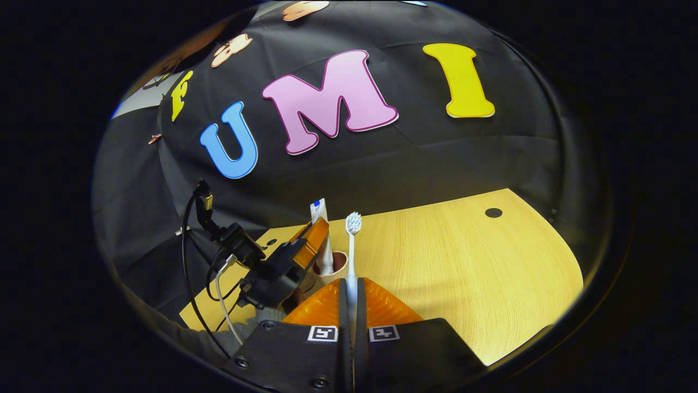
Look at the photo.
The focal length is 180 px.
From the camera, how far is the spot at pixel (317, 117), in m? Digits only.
0.450
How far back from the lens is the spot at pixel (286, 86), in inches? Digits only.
15.9
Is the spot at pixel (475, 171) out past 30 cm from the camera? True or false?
True.
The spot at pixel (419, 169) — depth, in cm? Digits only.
49.1
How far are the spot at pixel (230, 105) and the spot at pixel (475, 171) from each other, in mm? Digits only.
903
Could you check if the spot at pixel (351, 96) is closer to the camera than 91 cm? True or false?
True.
